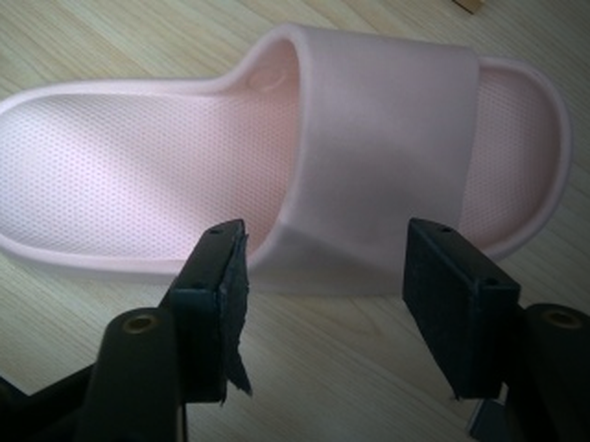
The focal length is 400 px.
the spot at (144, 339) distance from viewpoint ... 64 millimeters
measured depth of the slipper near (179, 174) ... 167 millimeters
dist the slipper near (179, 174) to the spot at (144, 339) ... 112 millimeters
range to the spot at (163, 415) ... 50 millimeters
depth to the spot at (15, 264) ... 188 millimeters
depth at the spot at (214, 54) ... 199 millimeters
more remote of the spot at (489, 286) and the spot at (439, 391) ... the spot at (439, 391)
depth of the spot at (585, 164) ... 205 millimeters
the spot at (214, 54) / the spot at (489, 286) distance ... 176 millimeters
